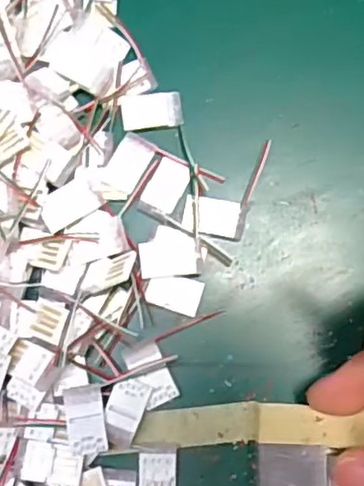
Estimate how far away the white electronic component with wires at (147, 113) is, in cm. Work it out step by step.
Edges: (121, 115), (182, 108)
Actual size ≈ 2.0 cm
Size in the image = √((182 - 121)² + (115 - 108)²) = 61 px
Focal length ≈ 620 px
Distance = focal length × actual size / size in the image = 620 × 2.0 / 61 = 20.3 cm
